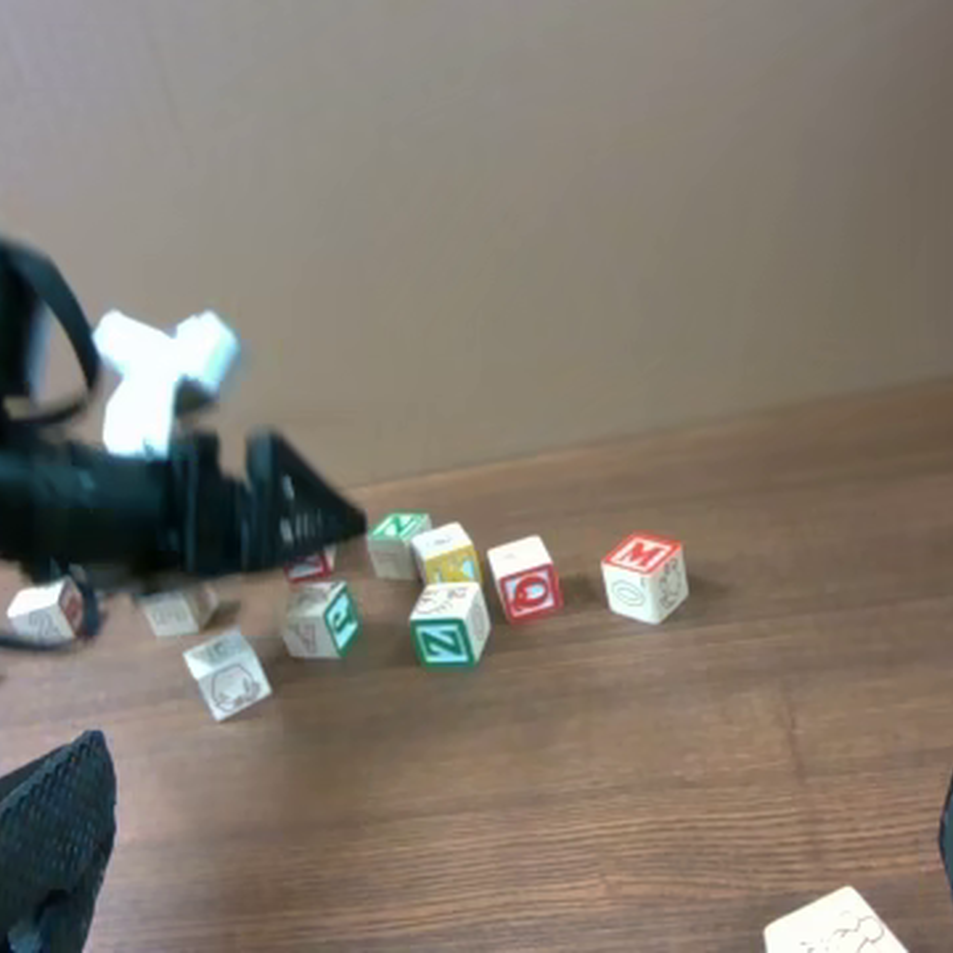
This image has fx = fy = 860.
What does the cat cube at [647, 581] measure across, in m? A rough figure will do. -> Approximately 0.04 metres.
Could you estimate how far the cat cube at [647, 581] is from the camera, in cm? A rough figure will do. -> Its depth is about 42 centimetres.
